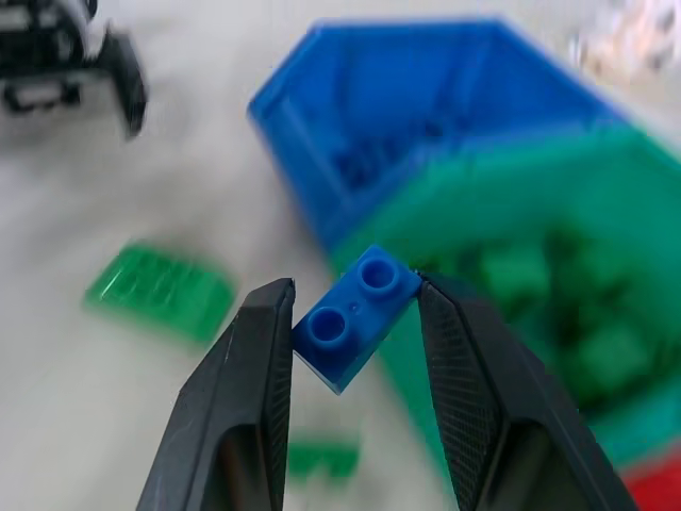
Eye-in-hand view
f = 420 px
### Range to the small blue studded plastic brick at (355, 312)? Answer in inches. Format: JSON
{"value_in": 3.7}

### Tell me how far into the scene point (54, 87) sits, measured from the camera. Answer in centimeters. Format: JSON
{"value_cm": 22.1}

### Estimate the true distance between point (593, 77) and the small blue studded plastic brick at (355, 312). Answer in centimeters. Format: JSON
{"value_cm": 48.2}

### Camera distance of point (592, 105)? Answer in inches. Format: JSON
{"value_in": 9.2}

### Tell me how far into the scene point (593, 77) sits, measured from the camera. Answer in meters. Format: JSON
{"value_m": 0.441}

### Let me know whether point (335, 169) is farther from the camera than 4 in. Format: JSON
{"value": true}

